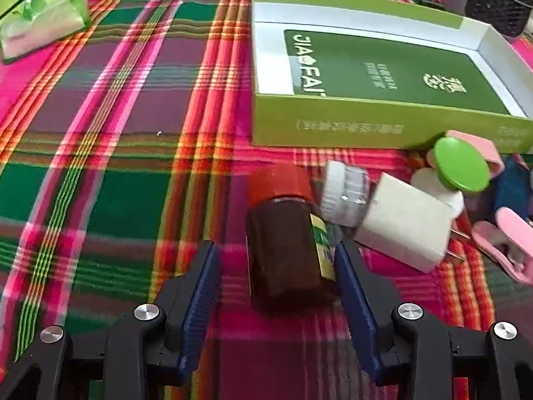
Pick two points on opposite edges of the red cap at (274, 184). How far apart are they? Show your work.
Actual size ~ 2.5 cm
Opposite edges: (247, 187), (310, 181)
Size in the image = sqrt((310 - 247)**2 + (187 - 181)**2) = 63 px
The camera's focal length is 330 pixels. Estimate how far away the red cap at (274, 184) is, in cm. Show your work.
Depth = focal length * actual size / size in the image = 330 * 2.5 / 63 = 13.1 cm
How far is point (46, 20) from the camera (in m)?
0.211
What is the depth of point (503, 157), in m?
0.189
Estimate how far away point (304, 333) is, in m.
0.116
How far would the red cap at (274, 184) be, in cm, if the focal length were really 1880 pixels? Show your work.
Depth = focal length * actual size / size in the image = 1880 * 2.5 / 63 = 74.6 cm
